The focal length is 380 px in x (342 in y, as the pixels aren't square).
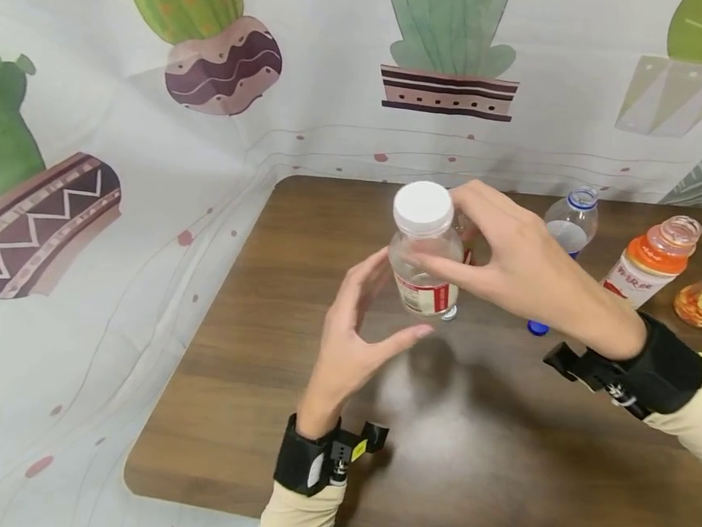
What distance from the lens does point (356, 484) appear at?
0.467m

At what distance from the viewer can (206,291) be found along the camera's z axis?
65.8 centimetres

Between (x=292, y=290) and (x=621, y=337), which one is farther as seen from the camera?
(x=292, y=290)

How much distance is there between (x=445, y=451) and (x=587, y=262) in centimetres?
45.5

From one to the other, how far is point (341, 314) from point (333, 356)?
0.135 feet

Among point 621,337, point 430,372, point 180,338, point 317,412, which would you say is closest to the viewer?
point 621,337

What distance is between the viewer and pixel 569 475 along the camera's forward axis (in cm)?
43.0

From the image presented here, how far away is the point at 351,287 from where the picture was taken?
0.357 meters

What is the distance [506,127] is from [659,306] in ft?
1.288

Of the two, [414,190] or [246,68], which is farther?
[246,68]

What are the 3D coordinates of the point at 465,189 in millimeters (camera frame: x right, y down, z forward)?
(83, -60, 269)

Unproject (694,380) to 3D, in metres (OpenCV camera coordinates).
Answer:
(0.225, 0.087, 0.220)

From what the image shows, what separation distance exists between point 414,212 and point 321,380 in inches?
7.91

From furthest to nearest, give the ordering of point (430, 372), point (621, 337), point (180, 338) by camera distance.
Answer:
point (180, 338) → point (430, 372) → point (621, 337)

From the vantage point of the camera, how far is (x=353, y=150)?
0.683 meters

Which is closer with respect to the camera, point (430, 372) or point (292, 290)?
point (430, 372)

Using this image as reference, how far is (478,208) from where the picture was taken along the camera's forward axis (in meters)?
0.253

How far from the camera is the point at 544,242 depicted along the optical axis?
0.776ft

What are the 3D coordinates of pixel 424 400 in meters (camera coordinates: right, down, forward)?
(0.098, 0.203, 0.506)

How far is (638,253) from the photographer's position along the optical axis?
41.7 centimetres

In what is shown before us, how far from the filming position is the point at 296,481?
354mm

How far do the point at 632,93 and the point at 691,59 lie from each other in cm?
6.8

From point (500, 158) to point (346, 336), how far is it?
0.450m
